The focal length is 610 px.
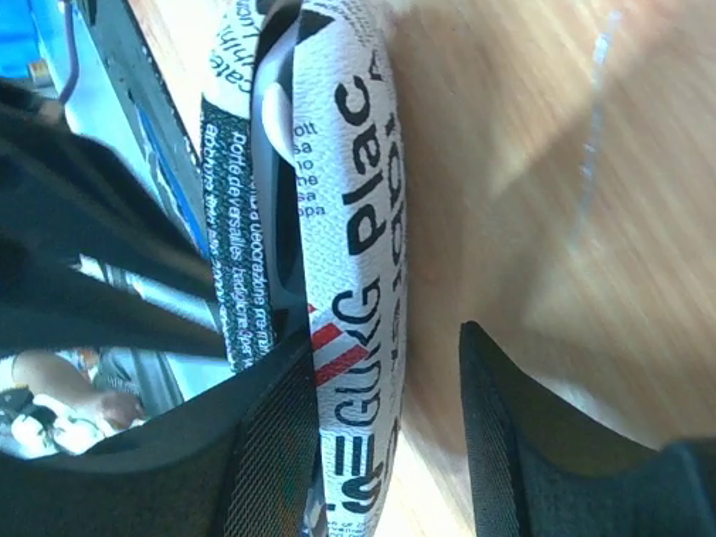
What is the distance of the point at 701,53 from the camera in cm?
8.0

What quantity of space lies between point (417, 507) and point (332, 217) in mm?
161

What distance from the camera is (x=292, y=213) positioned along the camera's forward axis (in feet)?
0.38

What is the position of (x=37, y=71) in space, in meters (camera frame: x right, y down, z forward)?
(-0.459, -0.285, 0.914)

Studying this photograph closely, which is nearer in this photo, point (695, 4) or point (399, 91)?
point (695, 4)

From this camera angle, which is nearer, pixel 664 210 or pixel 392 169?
pixel 664 210

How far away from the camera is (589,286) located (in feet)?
0.38

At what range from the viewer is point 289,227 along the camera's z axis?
11.6cm

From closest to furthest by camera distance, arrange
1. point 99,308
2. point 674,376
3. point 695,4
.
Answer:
point 695,4
point 674,376
point 99,308

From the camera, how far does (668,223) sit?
9.4 cm

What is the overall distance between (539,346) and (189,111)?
0.25m

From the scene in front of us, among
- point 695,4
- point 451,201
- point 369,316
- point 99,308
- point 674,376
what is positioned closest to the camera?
point 695,4

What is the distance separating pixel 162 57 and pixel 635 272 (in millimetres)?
308

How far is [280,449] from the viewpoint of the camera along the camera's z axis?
99 millimetres

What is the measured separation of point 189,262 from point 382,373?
0.07 metres

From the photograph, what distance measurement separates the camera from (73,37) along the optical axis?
545 millimetres

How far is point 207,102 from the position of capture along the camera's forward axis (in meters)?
0.11

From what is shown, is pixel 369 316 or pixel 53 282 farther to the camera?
pixel 53 282

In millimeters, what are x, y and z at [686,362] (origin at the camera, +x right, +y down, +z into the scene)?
(56, 16, 100)

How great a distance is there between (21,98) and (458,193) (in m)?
0.13

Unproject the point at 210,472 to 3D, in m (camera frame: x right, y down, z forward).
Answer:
(-0.016, 0.022, 0.067)

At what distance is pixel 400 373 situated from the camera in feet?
0.51
